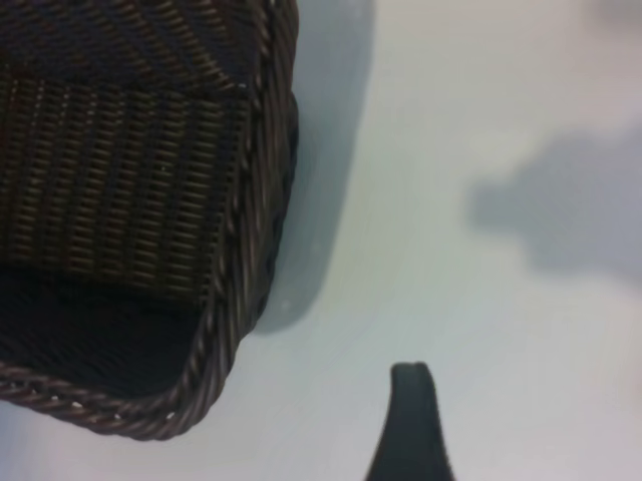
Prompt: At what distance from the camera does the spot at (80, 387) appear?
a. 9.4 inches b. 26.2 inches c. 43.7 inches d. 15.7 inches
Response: a.

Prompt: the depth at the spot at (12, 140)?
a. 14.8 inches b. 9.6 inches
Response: a.

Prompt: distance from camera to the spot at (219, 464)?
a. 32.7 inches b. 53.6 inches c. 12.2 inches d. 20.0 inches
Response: c.

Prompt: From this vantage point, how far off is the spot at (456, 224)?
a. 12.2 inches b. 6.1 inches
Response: a.

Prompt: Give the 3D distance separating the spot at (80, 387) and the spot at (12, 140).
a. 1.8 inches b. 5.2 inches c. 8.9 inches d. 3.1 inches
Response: c.

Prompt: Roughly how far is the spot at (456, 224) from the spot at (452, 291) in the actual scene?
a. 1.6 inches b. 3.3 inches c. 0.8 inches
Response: a.

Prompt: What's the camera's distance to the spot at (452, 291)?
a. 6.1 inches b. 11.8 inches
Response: b.

